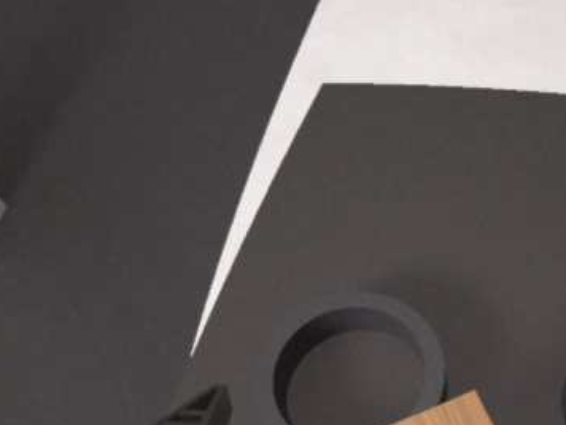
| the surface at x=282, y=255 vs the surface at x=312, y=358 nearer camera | The surface at x=312, y=358. |
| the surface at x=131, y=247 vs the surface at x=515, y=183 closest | The surface at x=515, y=183. |
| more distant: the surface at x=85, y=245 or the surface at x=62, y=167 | The surface at x=62, y=167. |
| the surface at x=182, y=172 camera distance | 1.47m. |
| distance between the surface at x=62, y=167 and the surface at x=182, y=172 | 0.47m. |
